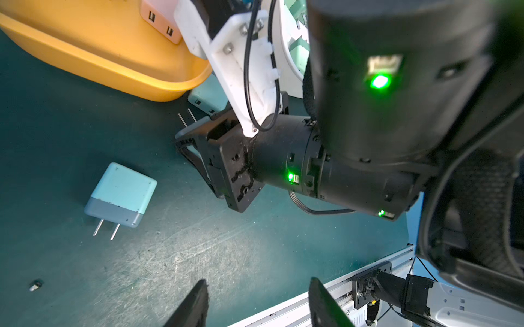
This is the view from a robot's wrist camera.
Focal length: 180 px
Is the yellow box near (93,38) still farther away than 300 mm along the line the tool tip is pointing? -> Nope.
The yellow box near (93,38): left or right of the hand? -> Left.
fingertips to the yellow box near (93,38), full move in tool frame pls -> Left 149 mm / up 117 mm / forward 138 mm.
